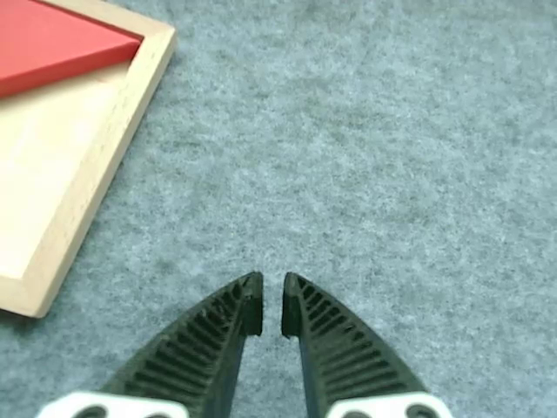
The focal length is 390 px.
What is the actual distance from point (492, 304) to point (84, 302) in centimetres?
15.2

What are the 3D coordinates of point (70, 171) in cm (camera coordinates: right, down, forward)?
(-7.8, -1.3, 14.2)

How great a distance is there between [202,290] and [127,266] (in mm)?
27

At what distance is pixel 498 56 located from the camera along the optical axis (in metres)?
0.20

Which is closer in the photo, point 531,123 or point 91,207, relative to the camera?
point 91,207

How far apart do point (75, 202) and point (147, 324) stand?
0.05 metres

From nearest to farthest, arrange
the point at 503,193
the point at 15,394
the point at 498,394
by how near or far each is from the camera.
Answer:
1. the point at 15,394
2. the point at 498,394
3. the point at 503,193

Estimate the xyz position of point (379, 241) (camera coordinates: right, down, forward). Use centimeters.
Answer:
(3.7, 1.3, 15.6)

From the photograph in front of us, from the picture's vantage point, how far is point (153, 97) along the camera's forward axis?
0.16m

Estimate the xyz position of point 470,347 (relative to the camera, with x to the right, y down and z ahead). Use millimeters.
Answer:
(71, 53, 152)

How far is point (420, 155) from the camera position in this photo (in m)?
0.17

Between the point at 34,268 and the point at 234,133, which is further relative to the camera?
the point at 234,133

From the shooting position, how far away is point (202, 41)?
0.17m

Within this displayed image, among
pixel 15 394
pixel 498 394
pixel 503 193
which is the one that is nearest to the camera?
pixel 15 394

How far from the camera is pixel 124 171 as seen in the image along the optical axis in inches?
5.76

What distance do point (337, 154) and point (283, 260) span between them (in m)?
0.05

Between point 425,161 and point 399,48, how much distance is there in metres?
0.06

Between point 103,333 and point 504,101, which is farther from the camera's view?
point 504,101

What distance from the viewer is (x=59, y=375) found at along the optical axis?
4.89 inches

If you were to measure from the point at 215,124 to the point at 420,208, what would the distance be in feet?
0.30

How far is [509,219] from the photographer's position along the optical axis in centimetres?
17.0

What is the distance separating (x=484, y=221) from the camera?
168 millimetres

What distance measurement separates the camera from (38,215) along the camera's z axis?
136 mm
